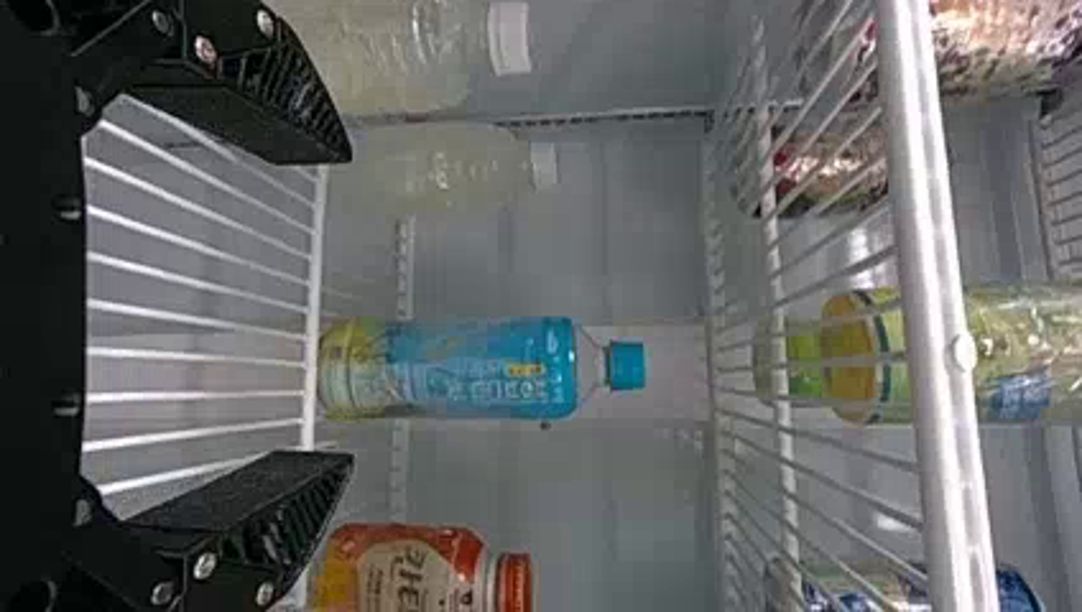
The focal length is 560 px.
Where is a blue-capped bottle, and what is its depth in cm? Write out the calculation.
Pixel: (509, 368)
Edges: (320, 368), (644, 368)
Apparent size = 644 - 320 = 324 px
Actual size ≈ 19.9 cm
Distance = focal length × actual size / apparent size = 560 × 19.9 / 324 = 34.4 cm
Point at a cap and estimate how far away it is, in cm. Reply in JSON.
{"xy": [626, 350], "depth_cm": 34.3}
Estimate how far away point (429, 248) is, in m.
0.529
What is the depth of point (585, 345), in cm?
34.1
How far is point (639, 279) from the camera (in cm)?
51.1
